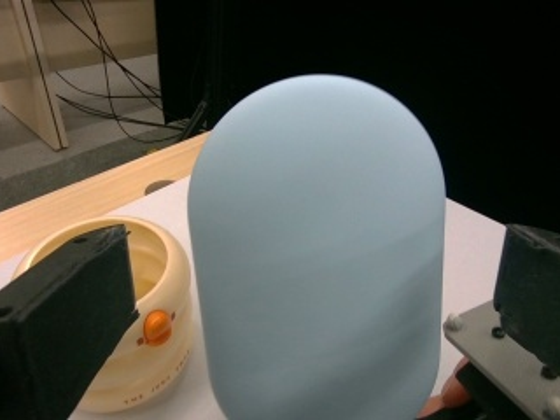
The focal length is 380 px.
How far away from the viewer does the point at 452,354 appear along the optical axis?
33.0 centimetres

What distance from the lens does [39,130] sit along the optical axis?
1664 mm

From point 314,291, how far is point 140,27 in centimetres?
185.1

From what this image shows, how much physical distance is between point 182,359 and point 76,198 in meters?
0.279

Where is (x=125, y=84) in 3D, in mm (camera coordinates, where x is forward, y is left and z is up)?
(2138, 870, 704)

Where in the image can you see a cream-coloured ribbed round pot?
(144, 322)

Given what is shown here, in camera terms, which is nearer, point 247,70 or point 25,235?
point 25,235

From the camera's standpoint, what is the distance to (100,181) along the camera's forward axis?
488mm

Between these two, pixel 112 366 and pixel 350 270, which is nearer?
pixel 350 270

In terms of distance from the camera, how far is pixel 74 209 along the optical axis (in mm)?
439

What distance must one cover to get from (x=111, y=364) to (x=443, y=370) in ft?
0.847

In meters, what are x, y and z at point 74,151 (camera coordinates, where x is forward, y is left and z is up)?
(1.666, 0.900, 0.257)

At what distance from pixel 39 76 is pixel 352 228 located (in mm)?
1719

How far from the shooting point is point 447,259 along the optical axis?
0.424m

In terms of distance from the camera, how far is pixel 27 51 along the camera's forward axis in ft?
4.517

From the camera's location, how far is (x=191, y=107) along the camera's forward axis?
158.4cm

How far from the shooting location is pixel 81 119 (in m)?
1.875
